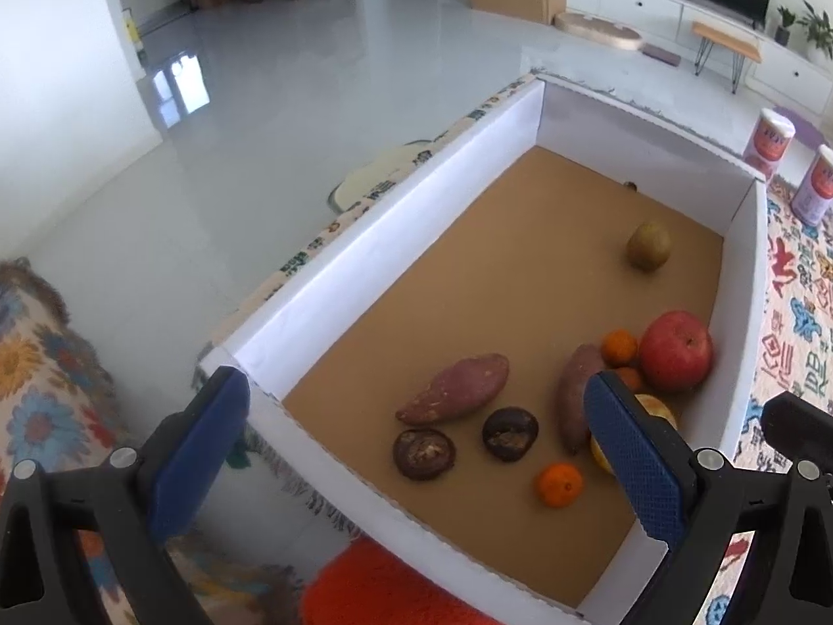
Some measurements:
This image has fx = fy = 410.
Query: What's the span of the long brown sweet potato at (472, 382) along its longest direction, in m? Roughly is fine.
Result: 0.09 meters or so.
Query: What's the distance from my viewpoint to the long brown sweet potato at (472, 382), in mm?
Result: Maybe 277 millimeters.
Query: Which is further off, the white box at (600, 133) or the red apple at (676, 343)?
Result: The farther one is the white box.
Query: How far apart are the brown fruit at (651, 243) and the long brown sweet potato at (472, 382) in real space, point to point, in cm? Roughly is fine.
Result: Best guess: 23 centimeters.
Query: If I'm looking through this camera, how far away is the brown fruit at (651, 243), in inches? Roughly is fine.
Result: Roughly 14 inches.
